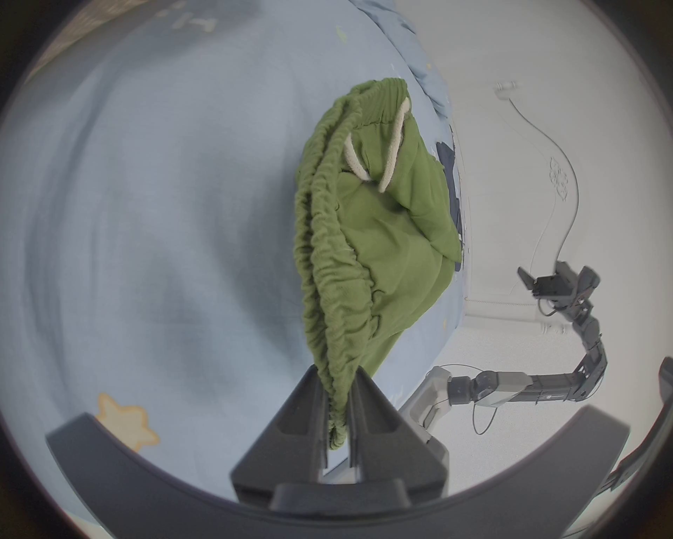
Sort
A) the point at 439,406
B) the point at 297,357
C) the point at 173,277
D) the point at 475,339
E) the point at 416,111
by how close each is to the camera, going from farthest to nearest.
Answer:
the point at 475,339 > the point at 439,406 > the point at 416,111 > the point at 297,357 > the point at 173,277

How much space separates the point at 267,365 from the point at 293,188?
110 millimetres

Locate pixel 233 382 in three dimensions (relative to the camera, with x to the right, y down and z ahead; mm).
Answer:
(-56, 62, 81)

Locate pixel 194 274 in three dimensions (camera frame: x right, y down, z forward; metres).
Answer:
(-0.065, 0.002, 0.070)

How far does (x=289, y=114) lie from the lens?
99 mm

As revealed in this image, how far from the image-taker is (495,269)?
0.697 meters

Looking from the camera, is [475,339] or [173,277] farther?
[475,339]

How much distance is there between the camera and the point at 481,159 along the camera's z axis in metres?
0.724

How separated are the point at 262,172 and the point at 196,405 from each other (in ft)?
0.432

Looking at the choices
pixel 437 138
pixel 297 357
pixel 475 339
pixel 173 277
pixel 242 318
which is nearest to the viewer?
pixel 173 277

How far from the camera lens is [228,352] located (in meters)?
0.081

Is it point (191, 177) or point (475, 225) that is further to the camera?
point (475, 225)

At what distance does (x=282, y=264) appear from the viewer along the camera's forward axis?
0.105 m

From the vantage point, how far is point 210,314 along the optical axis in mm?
75

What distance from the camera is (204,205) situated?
71 millimetres

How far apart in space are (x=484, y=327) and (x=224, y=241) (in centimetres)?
104.0

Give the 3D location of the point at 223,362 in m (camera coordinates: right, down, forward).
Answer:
(-0.059, 0.048, 0.078)

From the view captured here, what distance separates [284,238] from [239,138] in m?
0.063

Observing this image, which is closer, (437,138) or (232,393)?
(232,393)

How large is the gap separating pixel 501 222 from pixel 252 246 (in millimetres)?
1046

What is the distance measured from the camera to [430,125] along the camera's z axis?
1.419 feet

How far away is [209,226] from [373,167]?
0.375 ft

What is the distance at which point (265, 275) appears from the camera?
97 millimetres
